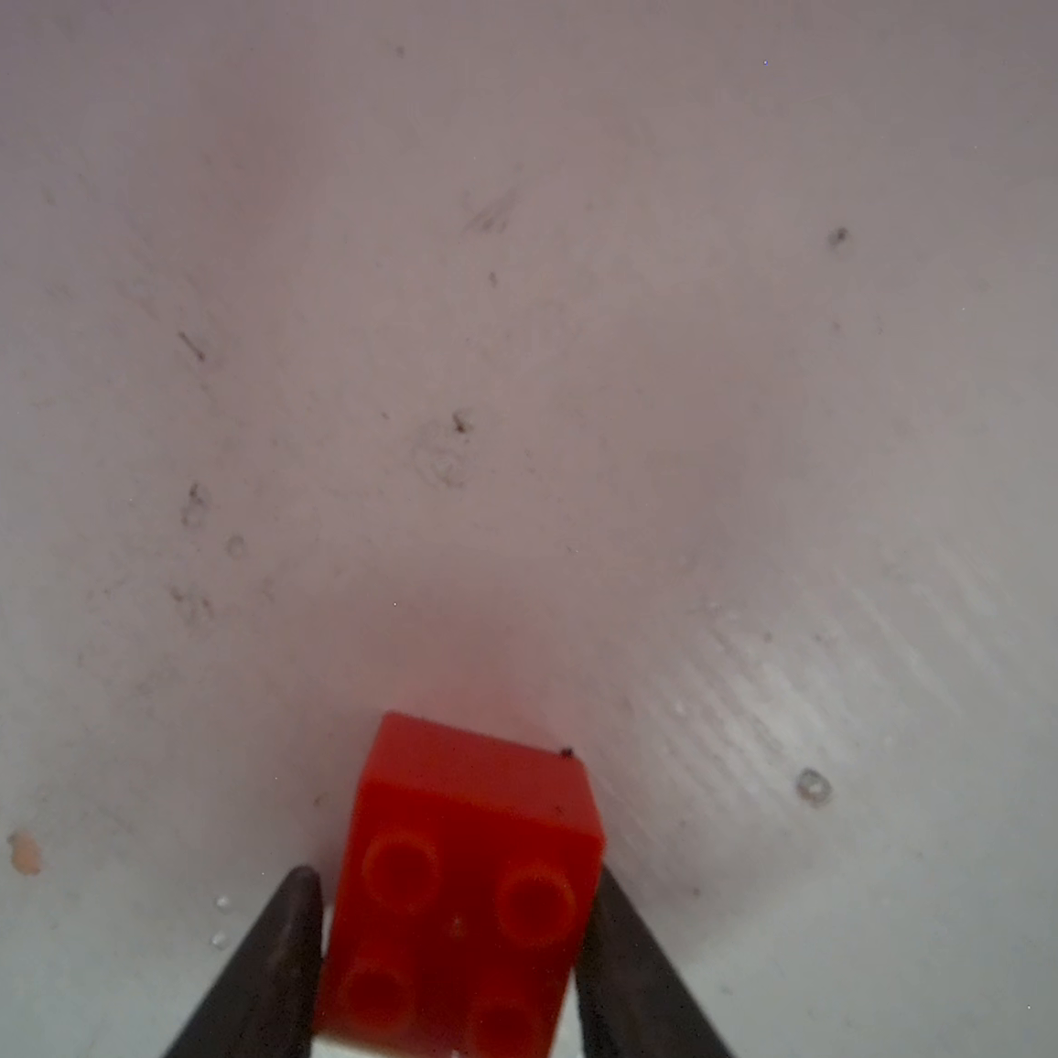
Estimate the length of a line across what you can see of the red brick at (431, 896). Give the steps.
Actual size ≈ 3.3 cm
Edge pixels: (341, 875), (583, 933)
Size in the image = sqrt((583 - 341)^2 + (933 - 875)^2) = 249 px
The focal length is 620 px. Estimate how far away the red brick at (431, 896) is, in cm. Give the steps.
Distance = focal length * actual size / size in the image = 620 * 3.3 / 249 = 8.2 cm
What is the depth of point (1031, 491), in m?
0.085
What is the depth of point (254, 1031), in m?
0.066
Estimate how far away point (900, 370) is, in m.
0.085
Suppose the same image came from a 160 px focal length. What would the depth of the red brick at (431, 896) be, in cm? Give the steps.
Distance = focal length * actual size / size in the image = 160 * 3.3 / 249 = 2.1 cm
